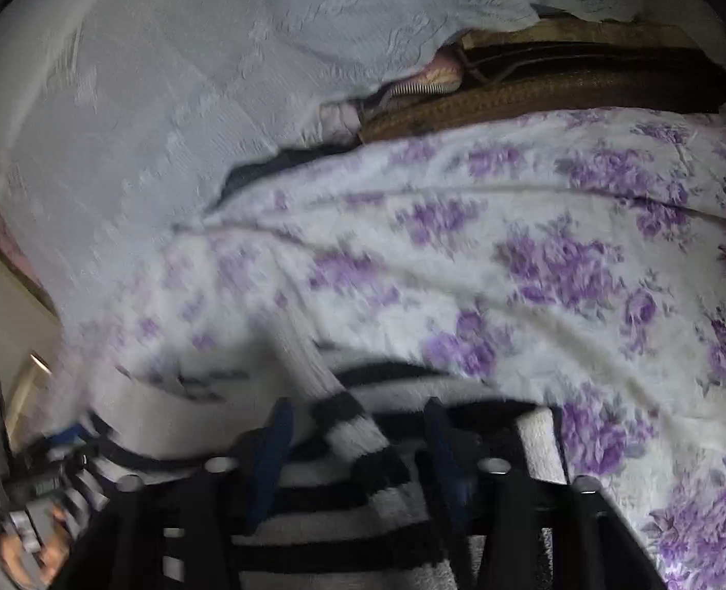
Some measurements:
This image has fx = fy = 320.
> Let me know whether pixel 129,266 is farther from the camera than 30 centimeters. Write 1 for yes and 0 for no.
1
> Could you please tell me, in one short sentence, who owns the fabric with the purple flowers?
I'm sorry, but I can't tell who owns it from the photo.
> What is the depth value of the floral bedspread at pixel 563,283 in cm?
14.0 centimeters.
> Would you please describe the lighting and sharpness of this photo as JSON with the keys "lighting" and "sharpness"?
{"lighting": "dim", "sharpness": "partly blurry"}
> Less than 40 centimeters from the camera: is that where pixel 247,335 is? Write 1 for yes and 0 for no.
1
> Checking: how far is pixel 140,128 from my camera right now in cm?
43.3 centimeters.
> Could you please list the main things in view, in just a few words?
Striped garment, floral fabric, pale cover, brown item, gripper fingers
